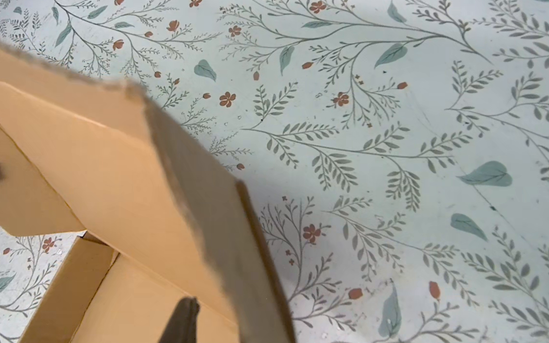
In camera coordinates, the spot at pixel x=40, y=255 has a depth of 12 in.
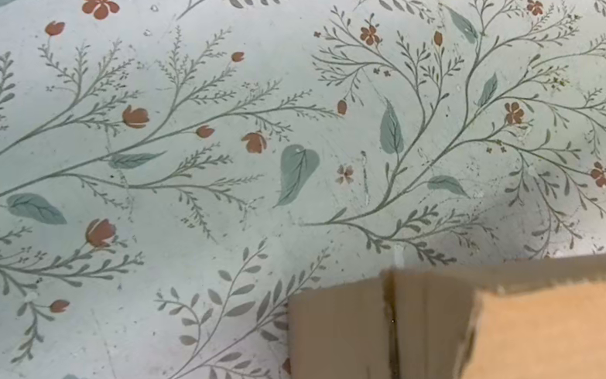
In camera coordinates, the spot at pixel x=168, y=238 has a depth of 10 in.
